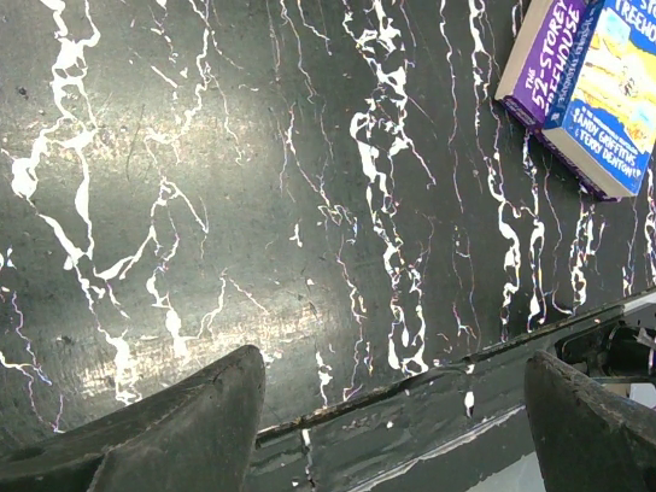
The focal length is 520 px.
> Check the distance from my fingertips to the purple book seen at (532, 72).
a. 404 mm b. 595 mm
a
